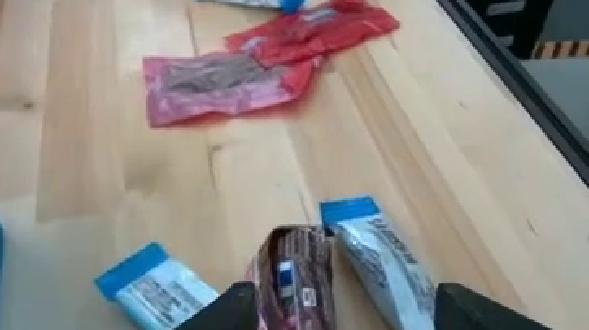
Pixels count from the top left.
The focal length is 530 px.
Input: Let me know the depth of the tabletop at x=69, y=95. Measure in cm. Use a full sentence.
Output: Looking through the camera, the tabletop at x=69, y=95 is about 32.1 centimetres away.
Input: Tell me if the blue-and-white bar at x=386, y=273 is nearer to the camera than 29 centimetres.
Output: Yep.
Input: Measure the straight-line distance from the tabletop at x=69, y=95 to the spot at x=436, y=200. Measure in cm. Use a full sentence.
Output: Going straight from the tabletop at x=69, y=95 to the spot at x=436, y=200 covers 22.3 centimetres.
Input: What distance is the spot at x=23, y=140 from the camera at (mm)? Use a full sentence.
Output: The estimated depth of the spot at x=23, y=140 from the camera is 294 millimetres.
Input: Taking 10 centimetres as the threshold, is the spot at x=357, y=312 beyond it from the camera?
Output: Yep.
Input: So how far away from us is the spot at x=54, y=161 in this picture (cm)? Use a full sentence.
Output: Relative to the camera, the spot at x=54, y=161 sits at a depth of 28.3 centimetres.
